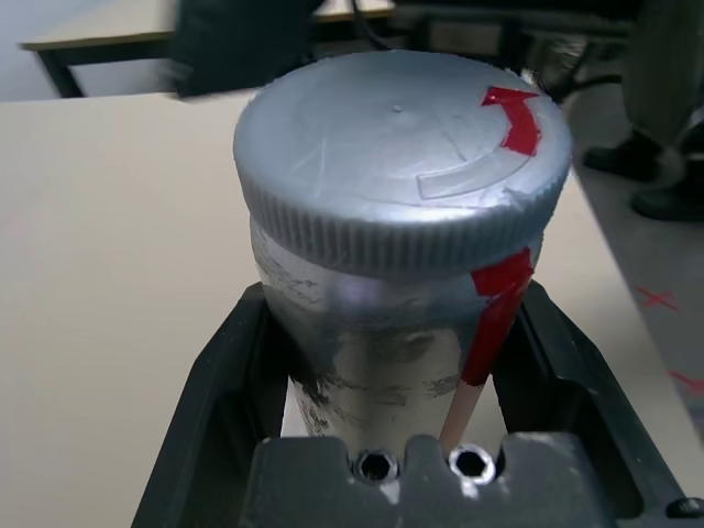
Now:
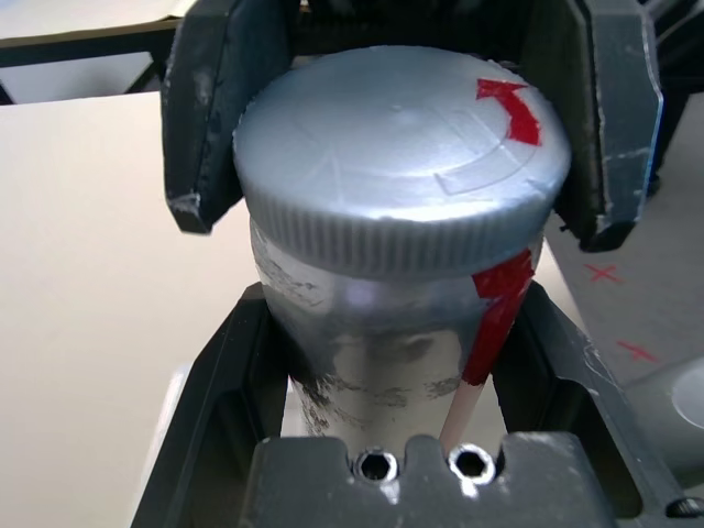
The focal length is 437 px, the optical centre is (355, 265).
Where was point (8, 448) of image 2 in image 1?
[75, 405]
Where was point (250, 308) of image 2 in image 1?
on the gripper
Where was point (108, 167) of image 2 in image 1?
[174, 156]
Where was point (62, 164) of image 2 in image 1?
[132, 151]
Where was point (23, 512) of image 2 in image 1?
[86, 464]
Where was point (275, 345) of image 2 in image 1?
on the gripper
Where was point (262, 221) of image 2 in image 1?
on the gripper
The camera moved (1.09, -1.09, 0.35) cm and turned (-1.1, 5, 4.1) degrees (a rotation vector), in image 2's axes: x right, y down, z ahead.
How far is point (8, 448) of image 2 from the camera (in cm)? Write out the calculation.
Same point in image 1: (75, 405)
Lens distortion: small
Without the rotation = (75, 405) rotated by (1.1, -5, -4.1) degrees = (31, 426)
Parallax in x = 31 - 8 = 23 px
Pixels from centre = 31 - 355 = -324 px
Depth = (focal length · move right - pixels from centre · move ahead) / parallax = (437 · 1.09 - (-324) · 0.35) / 23 = (476.33 - (-113.4)) / 23 = 589.73 / 23 = 25.6 cm
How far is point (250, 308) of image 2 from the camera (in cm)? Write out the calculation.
Same point in image 1: it moves with the camera, so can't triangulate
Estimated depth ≈ 10.7 cm
